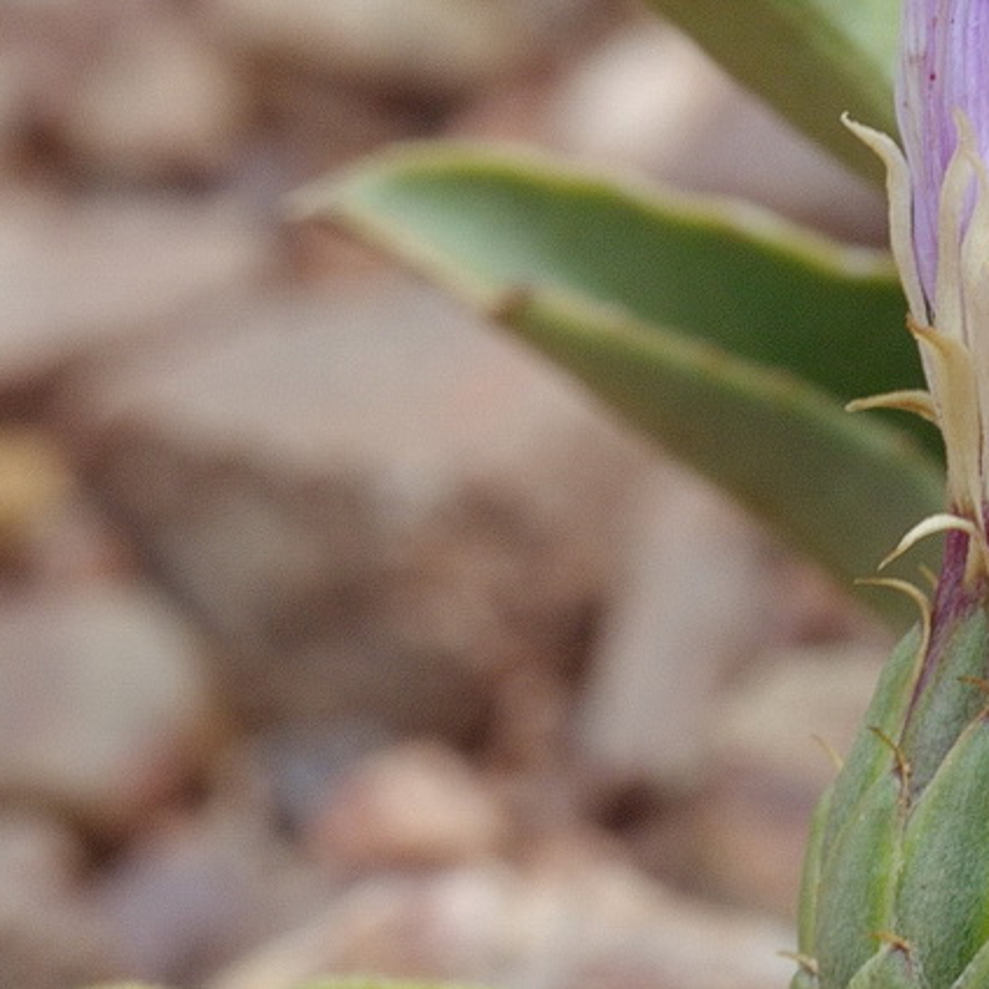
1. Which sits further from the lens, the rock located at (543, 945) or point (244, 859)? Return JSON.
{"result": "point (244, 859)"}
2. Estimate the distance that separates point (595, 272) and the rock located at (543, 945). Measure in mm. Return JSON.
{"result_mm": 35}
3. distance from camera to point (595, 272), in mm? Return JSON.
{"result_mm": 118}
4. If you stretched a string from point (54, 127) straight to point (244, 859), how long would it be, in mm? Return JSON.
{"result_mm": 56}
